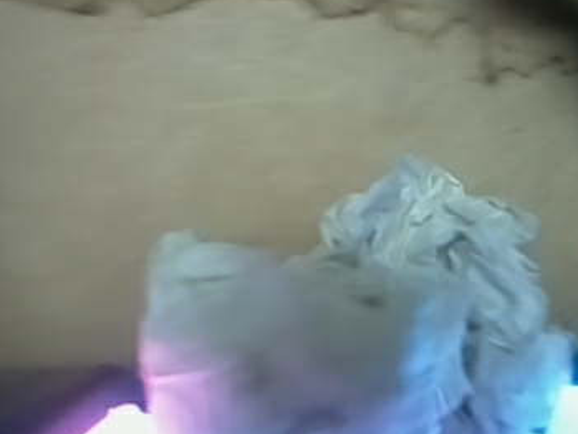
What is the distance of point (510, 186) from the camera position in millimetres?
72

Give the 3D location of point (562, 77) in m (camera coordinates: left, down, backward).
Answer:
(-0.037, -0.019, -0.071)

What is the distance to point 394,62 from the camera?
7.1 centimetres

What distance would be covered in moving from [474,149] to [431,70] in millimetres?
12

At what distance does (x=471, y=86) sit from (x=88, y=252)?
54 millimetres

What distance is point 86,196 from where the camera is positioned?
0.070 meters

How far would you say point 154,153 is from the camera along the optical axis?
0.070 meters

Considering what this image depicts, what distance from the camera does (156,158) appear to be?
0.070 m

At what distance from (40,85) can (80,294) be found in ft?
0.087

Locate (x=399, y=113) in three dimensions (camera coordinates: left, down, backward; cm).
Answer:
(-1.4, -1.4, -7.1)

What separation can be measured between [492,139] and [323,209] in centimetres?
2.5

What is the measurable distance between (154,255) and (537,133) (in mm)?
53

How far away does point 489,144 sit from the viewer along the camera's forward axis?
2.81 inches

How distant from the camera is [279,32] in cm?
7.0

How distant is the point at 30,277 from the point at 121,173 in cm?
1.7

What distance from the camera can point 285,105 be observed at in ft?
0.231

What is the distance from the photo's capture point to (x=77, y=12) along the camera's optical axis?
0.069 metres

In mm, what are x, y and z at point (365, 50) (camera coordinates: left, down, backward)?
(-10, -22, -70)
